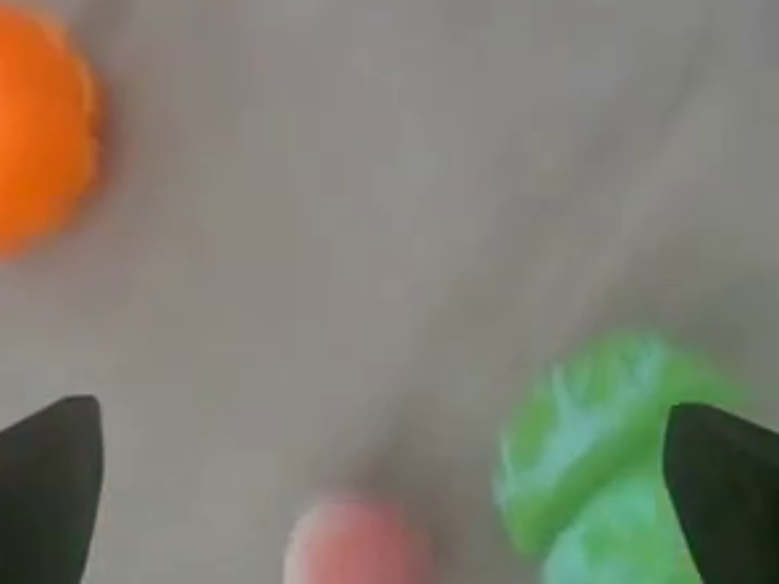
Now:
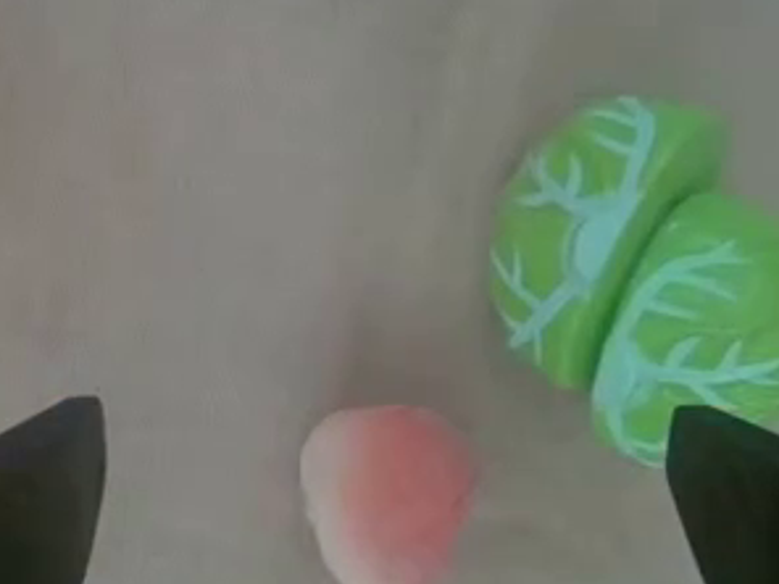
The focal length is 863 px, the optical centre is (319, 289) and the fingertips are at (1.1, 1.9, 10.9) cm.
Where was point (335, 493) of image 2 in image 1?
[302, 549]
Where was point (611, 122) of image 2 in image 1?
[632, 352]
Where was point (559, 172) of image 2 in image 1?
[571, 377]
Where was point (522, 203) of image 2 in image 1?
[534, 391]
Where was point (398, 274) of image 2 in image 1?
[441, 404]
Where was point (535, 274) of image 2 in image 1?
[518, 450]
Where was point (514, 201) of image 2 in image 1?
[531, 386]
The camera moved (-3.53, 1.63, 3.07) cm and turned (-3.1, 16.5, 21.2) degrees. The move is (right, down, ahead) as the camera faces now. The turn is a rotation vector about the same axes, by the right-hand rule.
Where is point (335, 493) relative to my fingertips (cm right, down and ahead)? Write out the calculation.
In image 1: (302, 549)
Lens distortion: small
Without the rotation = (302, 549) rotated by (3.1, -16.5, -21.2) degrees = (144, 542)
Parallax in x = 144 - 335 = -191 px
Pixels from centre = 144 - 319 = -175 px
Depth = (focal length * move right - pixels from centre * move ahead) / parallax = (863 * (-3.53) - (-175) * 3.07) / (-191) = (-3046.39 - (-537.25)) / (-191) = -2509.14 / (-191) = 13.1 cm
Right of the camera = (x - centre x) * depth / focal length = (335 - 319) * 13.1 / 863 = 0.2 cm
Down from the camera = (y - centre y) * depth / focal length = (493 - 289) * 13.1 / 863 = 3.1 cm
Offset = (right, down, depth) - fingertips = (0.2, 3.1, 13.1) - (1.1, 1.9, 10.9) = (-0.9, 1.2, 2.2) cm
Would closing now pinch that exact spot? no
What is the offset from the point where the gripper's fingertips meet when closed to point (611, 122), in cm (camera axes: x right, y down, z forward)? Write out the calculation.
In image 1: (632, 352)
Lens distortion: small
Without the rotation = (632, 352) rotated by (3.1, -16.5, -21.2) degrees = (369, 237)
Parallax in x = 369 - 611 = -242 px
Pixels from centre = 369 - 319 = 50 px
Depth = (focal length * move right - pixels from centre * move ahead) / parallax = (863 * (-3.53) - 50 * 3.07) / (-242) = (-3046.39 - 153.5) / (-242) = -3199.89 / (-242) = 13.2 cm
Right of the camera = (x - centre x) * depth / focal length = (611 - 319) * 13.2 / 863 = 4.5 cm
Down from the camera = (y - centre y) * depth / focal length = (122 - 289) * 13.2 / 863 = -2.6 cm
Offset = (right, down, depth) - fingertips = (4.5, -2.6, 13.2) - (1.1, 1.9, 10.9) = (3.4, -4.5, 2.3) cm
Would closing now pinch that exact spot? no
